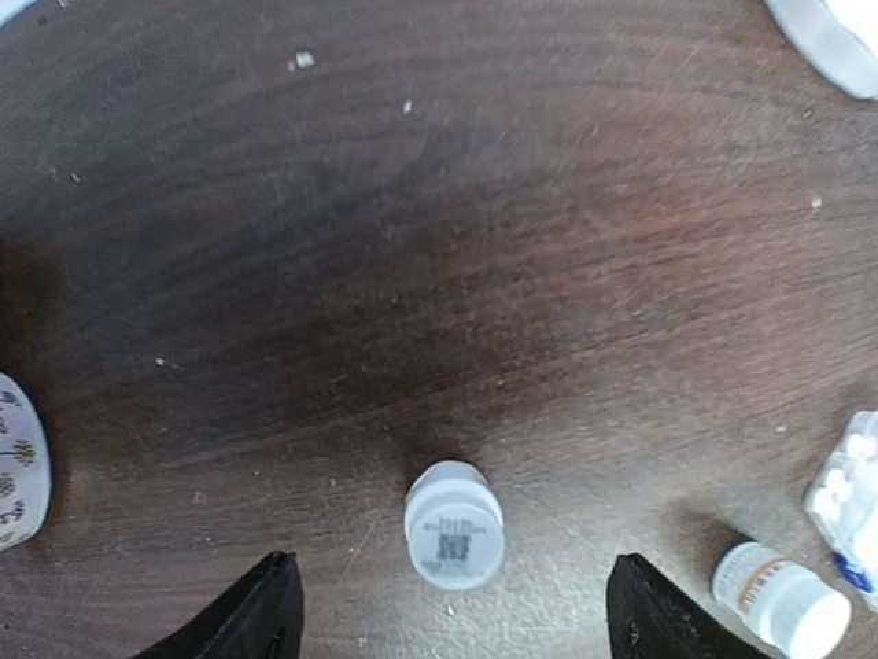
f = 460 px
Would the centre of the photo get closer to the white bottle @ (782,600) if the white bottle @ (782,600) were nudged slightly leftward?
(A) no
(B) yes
(B) yes
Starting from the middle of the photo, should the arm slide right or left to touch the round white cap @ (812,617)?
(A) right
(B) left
(A) right
